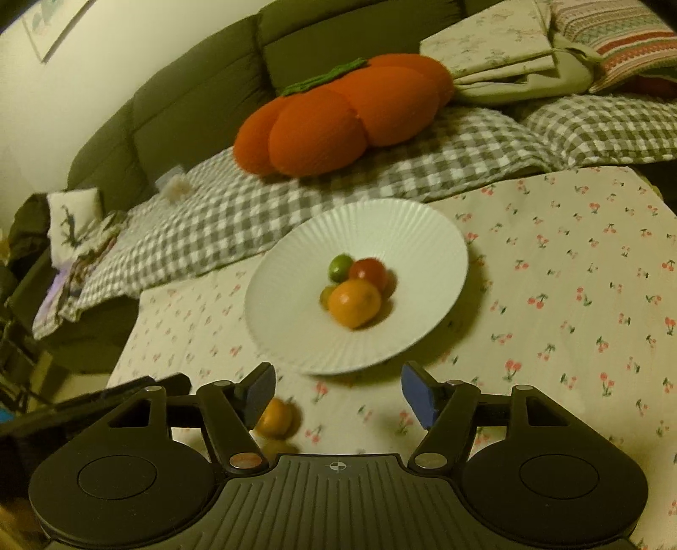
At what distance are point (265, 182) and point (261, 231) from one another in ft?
0.301

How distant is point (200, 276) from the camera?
47.3 centimetres

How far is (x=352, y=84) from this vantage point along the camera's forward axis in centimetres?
34.6

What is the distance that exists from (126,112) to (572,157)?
140.1 centimetres

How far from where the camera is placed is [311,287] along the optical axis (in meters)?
0.326

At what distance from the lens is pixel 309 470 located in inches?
2.17

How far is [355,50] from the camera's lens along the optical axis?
651mm

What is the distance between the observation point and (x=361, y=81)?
13.48 inches

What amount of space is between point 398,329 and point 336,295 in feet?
0.191

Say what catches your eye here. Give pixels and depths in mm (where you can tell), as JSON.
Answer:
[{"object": "green fruit", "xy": [340, 266], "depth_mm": 308}, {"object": "red fruit", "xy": [369, 273], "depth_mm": 279}, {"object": "brownish fruit", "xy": [277, 447]}, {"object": "white ribbed plate", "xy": [295, 338], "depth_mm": 270}]

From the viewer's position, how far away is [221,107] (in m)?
0.788

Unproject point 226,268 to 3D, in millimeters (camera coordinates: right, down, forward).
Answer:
(-169, -37, 452)

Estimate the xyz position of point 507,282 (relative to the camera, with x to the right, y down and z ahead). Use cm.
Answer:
(14.9, -0.9, 25.1)

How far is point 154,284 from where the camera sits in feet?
1.656

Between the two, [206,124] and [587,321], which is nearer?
[587,321]

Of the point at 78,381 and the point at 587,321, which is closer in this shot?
the point at 587,321

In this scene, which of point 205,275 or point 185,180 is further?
point 185,180

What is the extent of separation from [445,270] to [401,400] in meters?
0.112
